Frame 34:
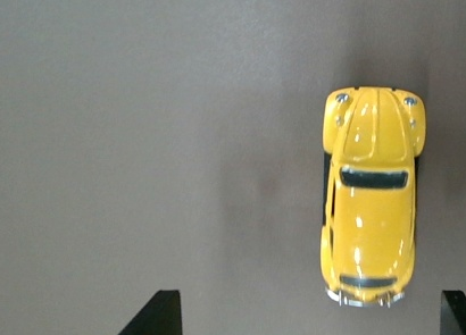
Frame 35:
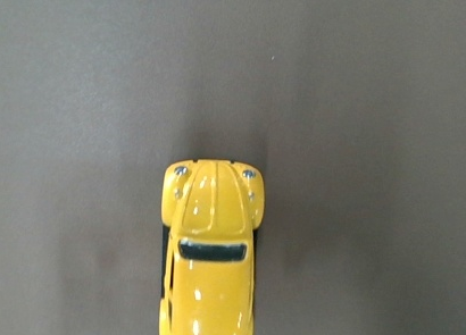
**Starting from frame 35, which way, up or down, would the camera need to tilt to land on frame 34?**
down

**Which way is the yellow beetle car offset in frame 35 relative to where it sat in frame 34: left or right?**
left

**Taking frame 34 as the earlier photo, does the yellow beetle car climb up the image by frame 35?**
no

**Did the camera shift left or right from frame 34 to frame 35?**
right

